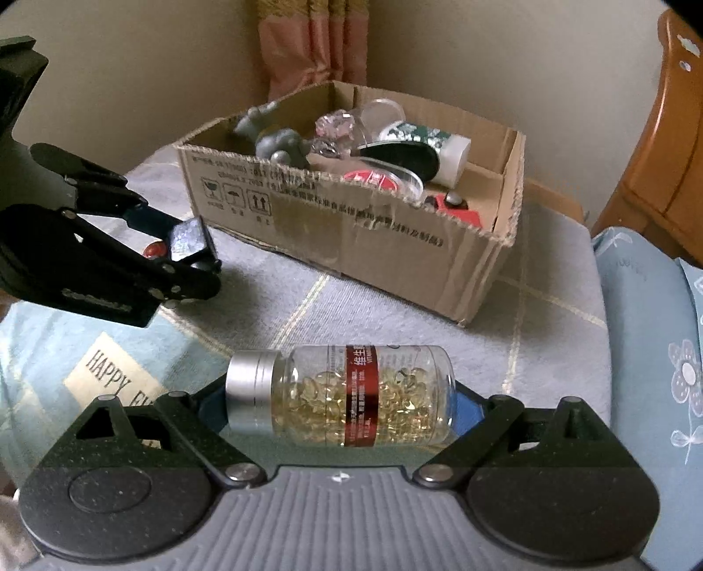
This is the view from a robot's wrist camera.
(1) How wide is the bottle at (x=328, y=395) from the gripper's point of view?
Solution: 0.037 metres
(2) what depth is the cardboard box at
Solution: Around 0.192 metres.
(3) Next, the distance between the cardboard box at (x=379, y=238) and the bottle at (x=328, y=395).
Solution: roughly 0.112 metres
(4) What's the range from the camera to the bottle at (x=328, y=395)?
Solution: 0.108 metres or so.
